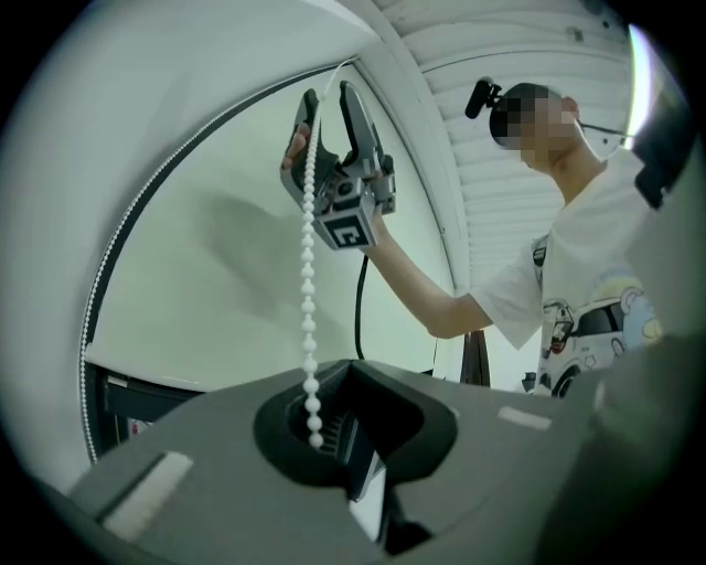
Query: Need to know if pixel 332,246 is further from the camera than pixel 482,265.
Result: No
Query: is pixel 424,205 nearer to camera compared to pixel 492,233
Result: Yes
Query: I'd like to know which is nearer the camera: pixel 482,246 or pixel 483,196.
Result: pixel 483,196
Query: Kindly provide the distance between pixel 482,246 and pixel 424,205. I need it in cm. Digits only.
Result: 166
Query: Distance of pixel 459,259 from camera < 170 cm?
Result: No
